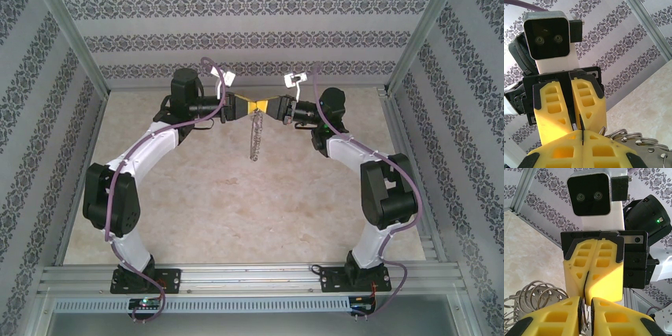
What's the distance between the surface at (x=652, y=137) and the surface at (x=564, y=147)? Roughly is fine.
44 cm
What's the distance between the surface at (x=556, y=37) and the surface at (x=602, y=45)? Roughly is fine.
60 cm
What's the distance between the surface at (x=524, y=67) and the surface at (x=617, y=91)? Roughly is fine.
61 cm
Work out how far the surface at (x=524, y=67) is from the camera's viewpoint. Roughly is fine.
24 cm
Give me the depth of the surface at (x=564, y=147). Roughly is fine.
7 cm
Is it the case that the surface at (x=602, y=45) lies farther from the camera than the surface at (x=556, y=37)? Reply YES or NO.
YES
